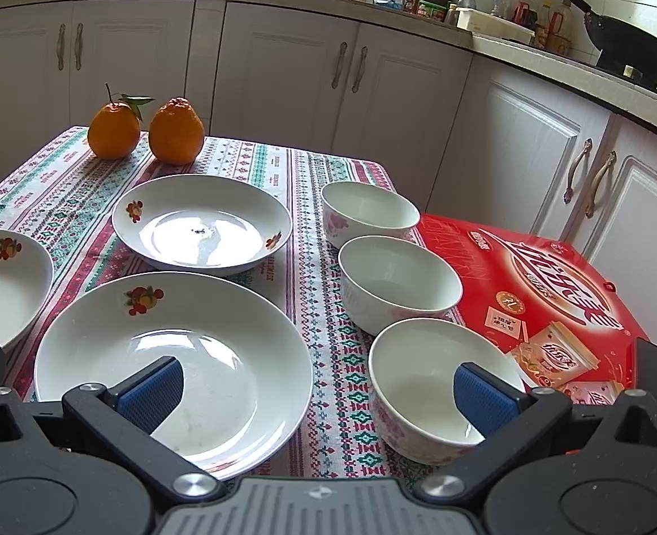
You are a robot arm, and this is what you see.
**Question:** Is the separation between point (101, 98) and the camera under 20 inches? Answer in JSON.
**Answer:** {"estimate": false}

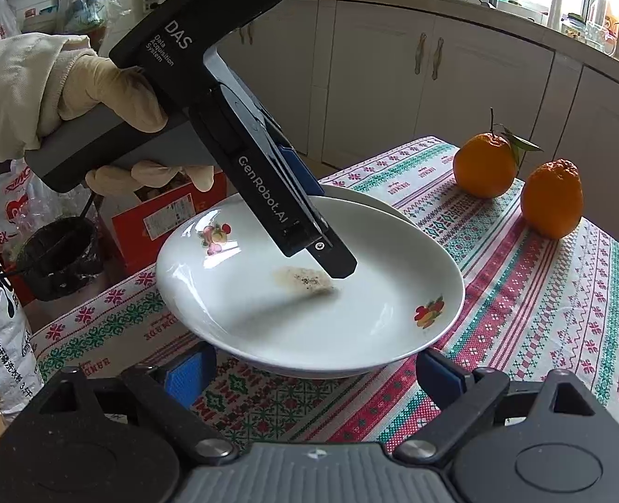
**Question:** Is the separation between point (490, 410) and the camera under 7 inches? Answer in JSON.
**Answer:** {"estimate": true}

